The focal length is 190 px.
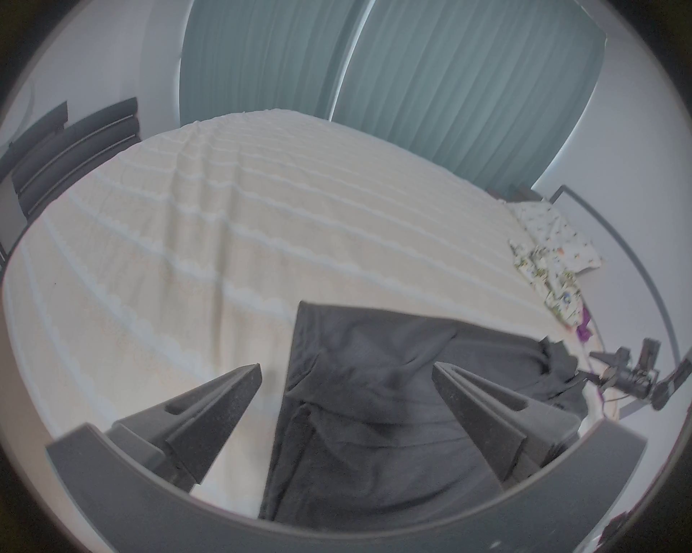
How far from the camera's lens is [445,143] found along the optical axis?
1.123m

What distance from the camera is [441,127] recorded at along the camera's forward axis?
3.418 feet

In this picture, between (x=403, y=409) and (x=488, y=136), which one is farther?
(x=488, y=136)

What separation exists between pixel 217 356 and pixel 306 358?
6.9cm

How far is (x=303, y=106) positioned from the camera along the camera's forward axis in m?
1.071

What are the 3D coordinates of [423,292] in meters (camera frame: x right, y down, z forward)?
(0.101, 0.021, 0.230)

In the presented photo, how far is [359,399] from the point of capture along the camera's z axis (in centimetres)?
12.1

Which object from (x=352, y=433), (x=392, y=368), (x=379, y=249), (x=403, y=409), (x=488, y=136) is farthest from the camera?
(x=488, y=136)

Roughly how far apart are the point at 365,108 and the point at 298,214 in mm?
1387

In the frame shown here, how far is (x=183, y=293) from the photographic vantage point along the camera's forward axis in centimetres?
13.7

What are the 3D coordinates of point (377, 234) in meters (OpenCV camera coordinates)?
(0.049, -0.064, 0.277)

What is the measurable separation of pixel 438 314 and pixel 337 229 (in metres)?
0.173

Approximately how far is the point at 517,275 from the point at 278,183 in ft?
1.939

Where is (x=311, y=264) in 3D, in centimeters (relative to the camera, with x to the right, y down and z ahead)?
(-3.7, -1.4, 20.3)

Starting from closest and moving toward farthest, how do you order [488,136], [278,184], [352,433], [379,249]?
1. [352,433]
2. [379,249]
3. [278,184]
4. [488,136]

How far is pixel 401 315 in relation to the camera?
0.623ft

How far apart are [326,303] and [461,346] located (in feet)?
0.521

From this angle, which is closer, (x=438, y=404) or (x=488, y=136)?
(x=438, y=404)

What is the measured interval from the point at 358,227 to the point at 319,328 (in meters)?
0.172

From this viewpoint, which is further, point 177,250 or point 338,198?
point 338,198

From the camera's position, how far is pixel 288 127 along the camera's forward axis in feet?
1.863

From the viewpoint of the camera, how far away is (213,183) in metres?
0.237

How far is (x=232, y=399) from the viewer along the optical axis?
0.063 m
